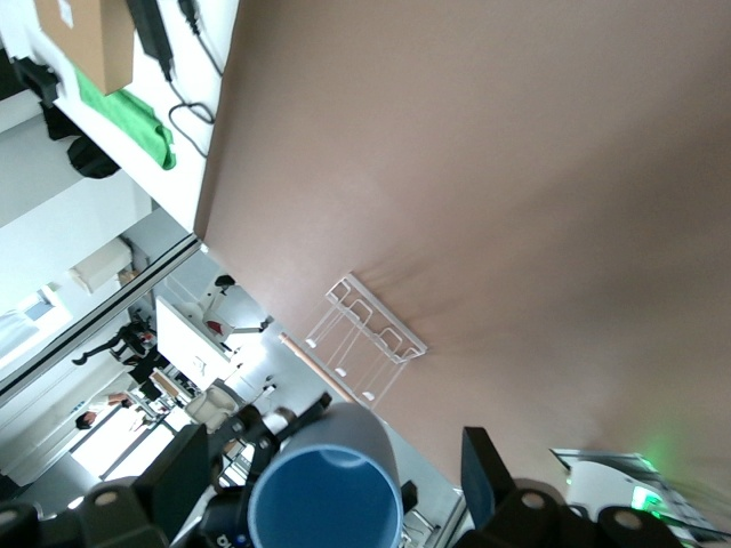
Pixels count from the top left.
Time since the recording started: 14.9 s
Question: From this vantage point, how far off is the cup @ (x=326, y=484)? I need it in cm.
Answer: 26.1 cm

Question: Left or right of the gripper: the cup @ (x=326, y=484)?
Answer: left

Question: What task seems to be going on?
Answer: The robot seems to be moving a blue cup, perhaps to or from the white wire rack.

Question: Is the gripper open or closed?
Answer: Partly open

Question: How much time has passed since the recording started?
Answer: 14.9 seconds

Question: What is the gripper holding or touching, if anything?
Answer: A blue cup

